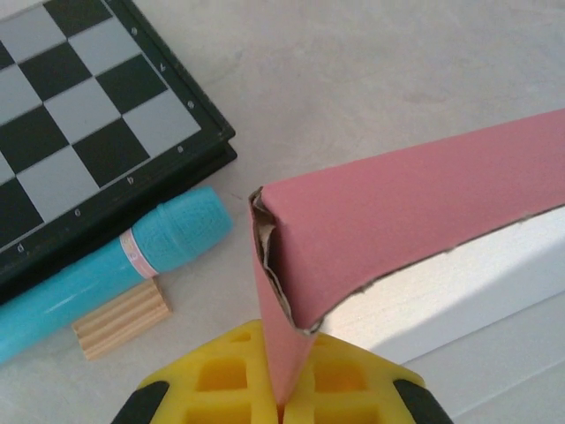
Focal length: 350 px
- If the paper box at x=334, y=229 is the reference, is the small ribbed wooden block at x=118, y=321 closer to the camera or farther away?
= farther
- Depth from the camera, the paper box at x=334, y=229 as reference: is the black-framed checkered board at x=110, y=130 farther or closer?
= farther
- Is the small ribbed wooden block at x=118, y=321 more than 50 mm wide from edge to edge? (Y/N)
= N
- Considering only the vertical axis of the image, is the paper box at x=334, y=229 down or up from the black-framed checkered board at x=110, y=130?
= down
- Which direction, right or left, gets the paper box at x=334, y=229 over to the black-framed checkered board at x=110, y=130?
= left
